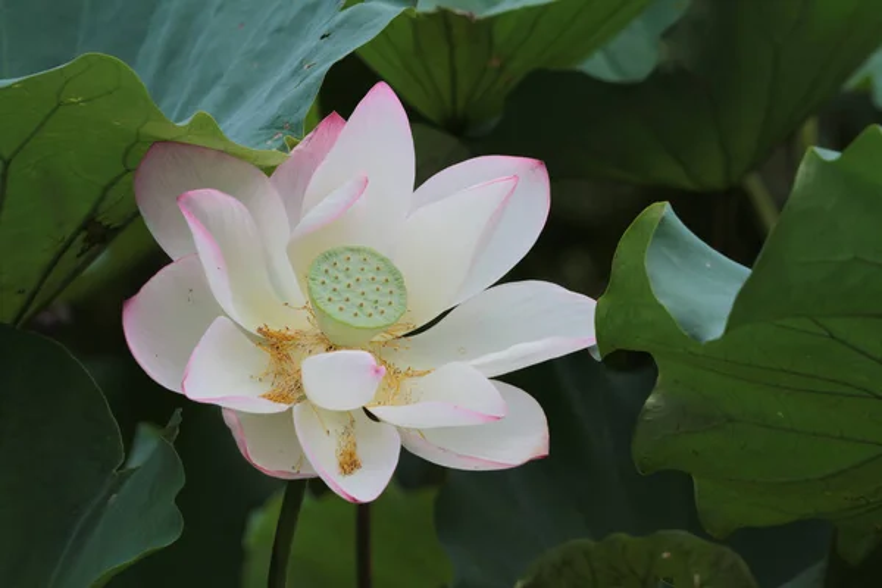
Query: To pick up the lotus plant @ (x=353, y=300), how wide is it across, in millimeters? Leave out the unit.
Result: 178
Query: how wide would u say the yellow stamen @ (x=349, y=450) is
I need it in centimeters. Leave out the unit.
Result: 0.8
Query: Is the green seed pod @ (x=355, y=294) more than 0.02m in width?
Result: Yes
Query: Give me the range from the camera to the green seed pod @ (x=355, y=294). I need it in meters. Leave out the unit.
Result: 0.640
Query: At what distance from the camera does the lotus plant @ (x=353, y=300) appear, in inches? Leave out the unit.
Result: 25.2
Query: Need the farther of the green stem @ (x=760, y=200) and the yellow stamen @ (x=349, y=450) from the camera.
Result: green stem
